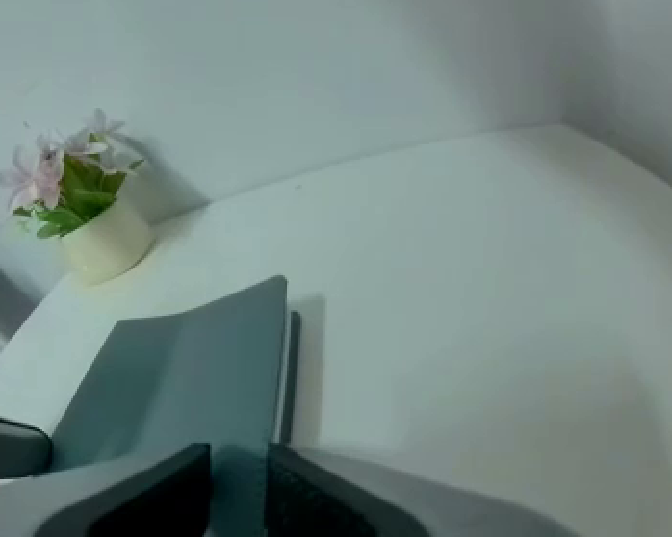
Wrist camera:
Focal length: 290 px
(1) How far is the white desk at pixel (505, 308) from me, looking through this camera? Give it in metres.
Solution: Around 0.158 metres.
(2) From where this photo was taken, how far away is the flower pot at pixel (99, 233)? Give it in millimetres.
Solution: Around 269 millimetres.
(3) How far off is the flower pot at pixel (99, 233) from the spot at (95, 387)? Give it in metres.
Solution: It comes to 0.226 metres.
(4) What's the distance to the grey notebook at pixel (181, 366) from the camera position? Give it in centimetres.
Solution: The depth is 13.3 centimetres.
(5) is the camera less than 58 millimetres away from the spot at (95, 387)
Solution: no
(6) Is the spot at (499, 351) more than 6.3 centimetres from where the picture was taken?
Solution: yes
